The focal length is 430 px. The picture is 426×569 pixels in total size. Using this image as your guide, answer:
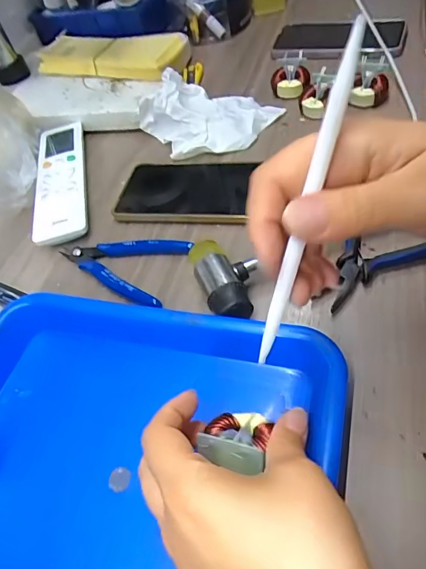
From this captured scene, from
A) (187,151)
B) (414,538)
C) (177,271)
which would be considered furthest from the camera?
(187,151)

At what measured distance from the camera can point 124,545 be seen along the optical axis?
0.783ft

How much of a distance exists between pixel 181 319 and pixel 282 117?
0.923 ft

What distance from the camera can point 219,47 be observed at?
603mm

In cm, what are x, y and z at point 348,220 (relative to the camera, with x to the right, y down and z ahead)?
(5.0, -2.4, 15.8)

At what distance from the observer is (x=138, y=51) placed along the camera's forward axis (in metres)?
0.57

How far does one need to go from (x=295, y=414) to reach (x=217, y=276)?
117mm

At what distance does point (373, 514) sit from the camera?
0.809 feet

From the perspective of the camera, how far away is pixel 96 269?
35.6cm

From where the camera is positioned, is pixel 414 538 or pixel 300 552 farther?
pixel 414 538

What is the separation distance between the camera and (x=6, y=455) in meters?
0.28

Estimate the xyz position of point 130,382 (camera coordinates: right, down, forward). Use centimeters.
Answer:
(-5.8, 6.9, 29.8)

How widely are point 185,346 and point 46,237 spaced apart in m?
0.18

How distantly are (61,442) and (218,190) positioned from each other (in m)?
0.44

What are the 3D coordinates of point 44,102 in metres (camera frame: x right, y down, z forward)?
(-0.206, -0.222, 0.526)

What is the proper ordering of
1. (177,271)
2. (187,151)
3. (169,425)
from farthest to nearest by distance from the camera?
1. (187,151)
2. (177,271)
3. (169,425)

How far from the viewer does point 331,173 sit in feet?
0.54

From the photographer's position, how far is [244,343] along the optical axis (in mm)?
277

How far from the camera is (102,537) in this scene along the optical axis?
242 mm

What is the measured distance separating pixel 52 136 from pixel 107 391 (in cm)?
33.3

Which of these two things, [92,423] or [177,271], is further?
[177,271]

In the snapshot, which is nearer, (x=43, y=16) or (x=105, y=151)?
(x=105, y=151)

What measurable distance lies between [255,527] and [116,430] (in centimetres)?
15.2
